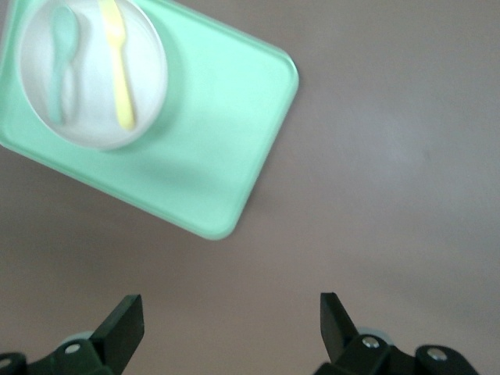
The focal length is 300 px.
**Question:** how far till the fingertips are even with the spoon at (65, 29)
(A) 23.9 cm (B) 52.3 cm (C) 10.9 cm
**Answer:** (A)

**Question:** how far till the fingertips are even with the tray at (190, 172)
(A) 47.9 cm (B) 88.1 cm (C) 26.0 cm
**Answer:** (C)

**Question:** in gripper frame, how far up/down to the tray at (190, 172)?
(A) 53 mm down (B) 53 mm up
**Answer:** (B)

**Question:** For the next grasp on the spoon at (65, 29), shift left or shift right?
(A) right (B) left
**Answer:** (B)

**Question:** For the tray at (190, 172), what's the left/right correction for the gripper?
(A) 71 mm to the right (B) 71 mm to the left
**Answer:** (B)

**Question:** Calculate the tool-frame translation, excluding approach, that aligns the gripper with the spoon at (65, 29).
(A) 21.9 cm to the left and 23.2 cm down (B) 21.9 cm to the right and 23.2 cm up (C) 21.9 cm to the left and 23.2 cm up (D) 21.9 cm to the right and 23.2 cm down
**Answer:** (C)

